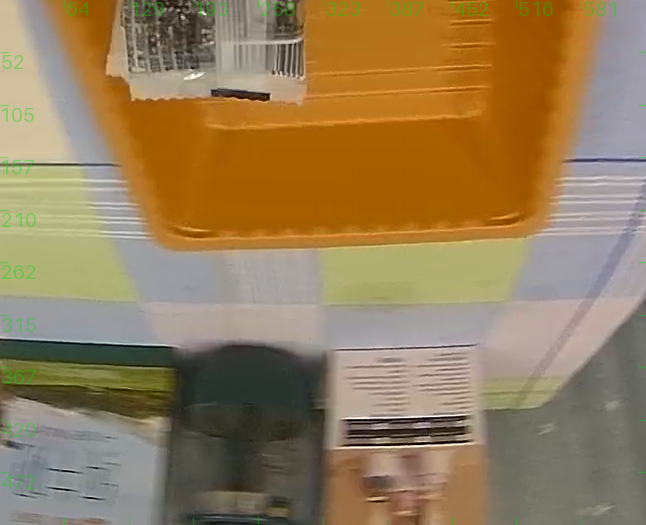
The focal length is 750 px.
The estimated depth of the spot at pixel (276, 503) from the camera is 60.8 cm.
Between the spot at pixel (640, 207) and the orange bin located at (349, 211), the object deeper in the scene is the spot at pixel (640, 207).
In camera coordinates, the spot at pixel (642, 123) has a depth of 42.1 cm.
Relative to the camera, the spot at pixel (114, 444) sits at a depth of 63.1 cm.
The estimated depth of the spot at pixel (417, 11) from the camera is 34.8 cm.
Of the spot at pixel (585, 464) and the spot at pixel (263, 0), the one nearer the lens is the spot at pixel (263, 0).
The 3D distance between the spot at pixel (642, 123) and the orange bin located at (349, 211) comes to 19.0 cm.
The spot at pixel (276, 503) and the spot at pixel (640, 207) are 36.8 cm apart.
